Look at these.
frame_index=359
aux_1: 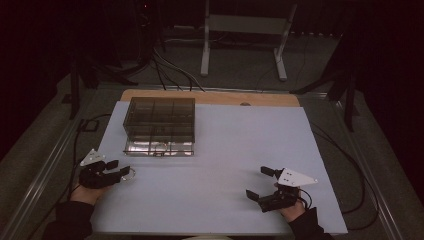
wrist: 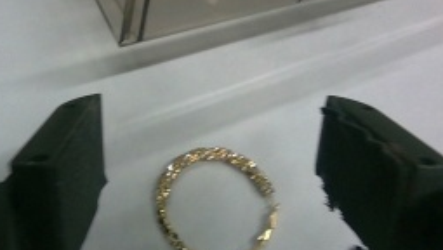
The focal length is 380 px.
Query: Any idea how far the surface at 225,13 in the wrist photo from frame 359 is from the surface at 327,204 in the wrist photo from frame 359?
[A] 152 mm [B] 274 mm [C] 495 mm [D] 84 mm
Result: D
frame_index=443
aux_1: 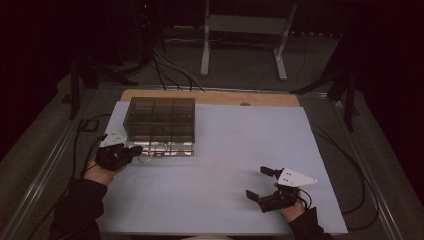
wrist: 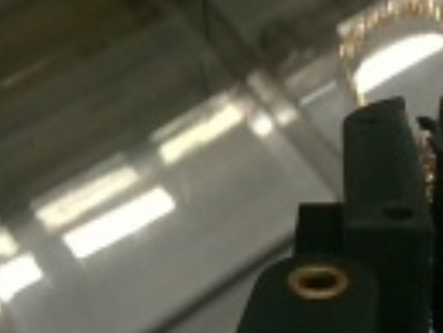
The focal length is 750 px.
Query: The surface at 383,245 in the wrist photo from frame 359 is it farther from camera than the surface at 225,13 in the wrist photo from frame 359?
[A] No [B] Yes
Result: A
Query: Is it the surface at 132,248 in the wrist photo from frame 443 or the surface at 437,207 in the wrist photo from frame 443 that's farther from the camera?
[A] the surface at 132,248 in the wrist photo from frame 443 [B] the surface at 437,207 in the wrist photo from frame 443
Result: A
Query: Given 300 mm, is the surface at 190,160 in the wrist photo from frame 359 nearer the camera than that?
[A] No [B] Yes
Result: B
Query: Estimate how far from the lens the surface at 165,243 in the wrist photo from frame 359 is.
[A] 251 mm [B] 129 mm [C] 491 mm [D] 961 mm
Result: B
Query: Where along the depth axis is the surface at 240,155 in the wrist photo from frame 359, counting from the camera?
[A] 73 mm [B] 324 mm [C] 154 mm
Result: C
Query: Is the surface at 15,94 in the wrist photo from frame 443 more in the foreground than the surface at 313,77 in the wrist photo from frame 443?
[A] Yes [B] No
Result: A
